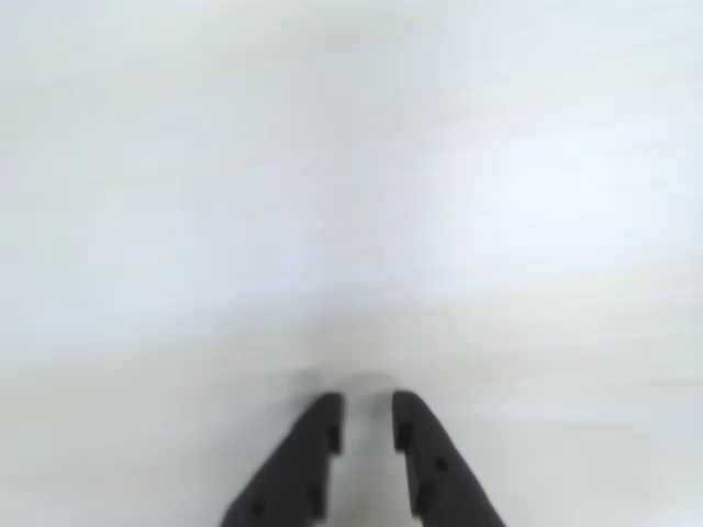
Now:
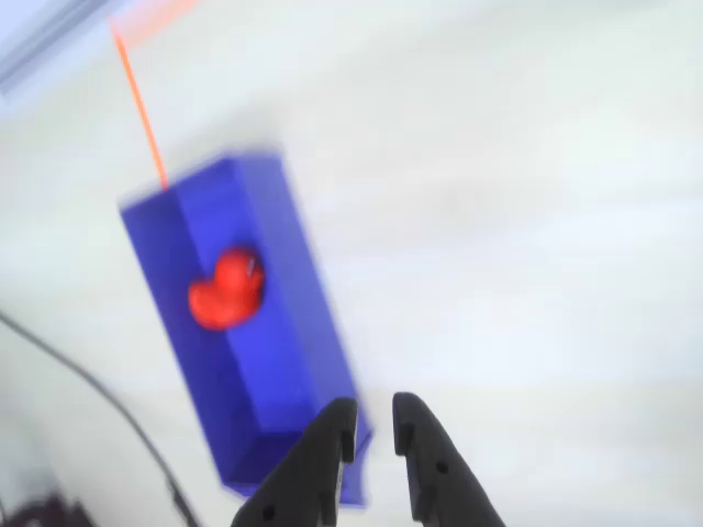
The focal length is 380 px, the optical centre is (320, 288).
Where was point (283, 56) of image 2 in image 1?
out of view
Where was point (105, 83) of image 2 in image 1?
out of view
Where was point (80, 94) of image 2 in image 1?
out of view
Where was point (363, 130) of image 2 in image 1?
out of view
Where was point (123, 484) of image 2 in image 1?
out of view
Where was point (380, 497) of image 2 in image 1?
out of view
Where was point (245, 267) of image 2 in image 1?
out of view
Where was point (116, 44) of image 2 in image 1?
out of view
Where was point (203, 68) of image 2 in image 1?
out of view
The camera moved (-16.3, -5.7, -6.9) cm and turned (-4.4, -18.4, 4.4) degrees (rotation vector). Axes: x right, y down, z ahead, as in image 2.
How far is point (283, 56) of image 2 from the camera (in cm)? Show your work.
Match in image 1: out of view, so can't triangulate
Depth by eye ≈ 28.4 cm
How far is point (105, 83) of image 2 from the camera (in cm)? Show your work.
Match in image 1: out of view, so can't triangulate
Depth by eye ≈ 37.2 cm
